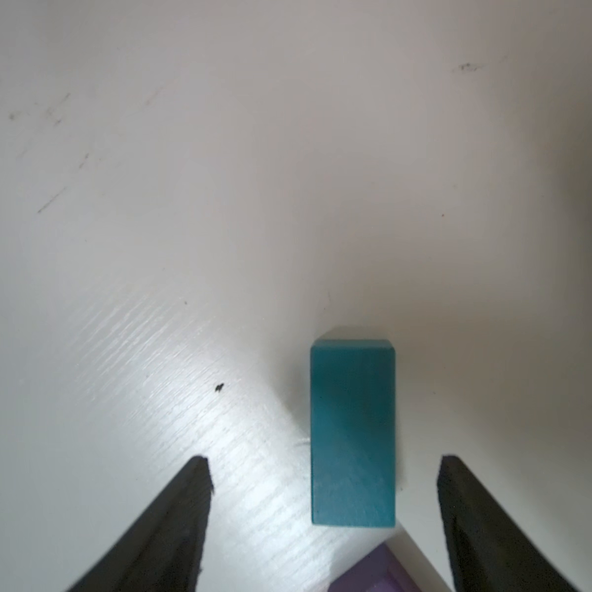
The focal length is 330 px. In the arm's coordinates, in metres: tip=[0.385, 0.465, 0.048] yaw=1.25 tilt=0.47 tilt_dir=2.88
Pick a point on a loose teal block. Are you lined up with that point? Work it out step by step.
Loose teal block: at (352, 435)
Where the gripper would land: (319, 458)
Error right in the picture ≈ 0.010 m
Error up in the picture ≈ 0.008 m
Picture right, in the arm's axes = (cos(yaw), sin(yaw)) = (cos(1.25), sin(1.25)) = (0.315, 0.949)
Picture up, in the arm's axes = (-sin(yaw), cos(yaw)) = (-0.949, 0.315)
Move = error right * picture right + error up * picture up = 0.010 * (0.315, 0.949) + 0.008 * (-0.949, 0.315) = (-0.004, 0.012) m
Goal = tip + move = (0.385, 0.465) + (-0.004, 0.012) = (0.381, 0.477) m
Length of the move = sqrt((-0.004)^2 + 0.012^2) = 0.013 m
Lined up (within 0.02 m)? 0.013 < 0.02, so yes
